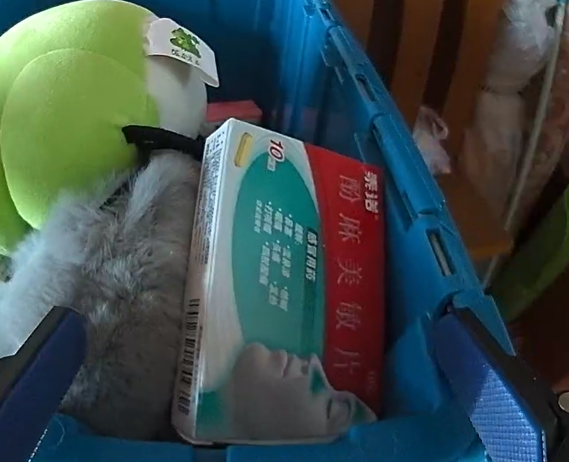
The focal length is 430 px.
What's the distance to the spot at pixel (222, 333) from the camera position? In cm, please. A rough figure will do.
12 cm
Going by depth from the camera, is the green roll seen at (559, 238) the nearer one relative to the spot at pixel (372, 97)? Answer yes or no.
No
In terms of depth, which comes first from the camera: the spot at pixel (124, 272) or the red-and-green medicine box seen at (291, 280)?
The spot at pixel (124, 272)
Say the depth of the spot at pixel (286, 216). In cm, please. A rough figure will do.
14 cm
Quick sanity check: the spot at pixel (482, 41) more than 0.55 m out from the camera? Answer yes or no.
Yes
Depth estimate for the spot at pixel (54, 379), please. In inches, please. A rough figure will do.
3 in
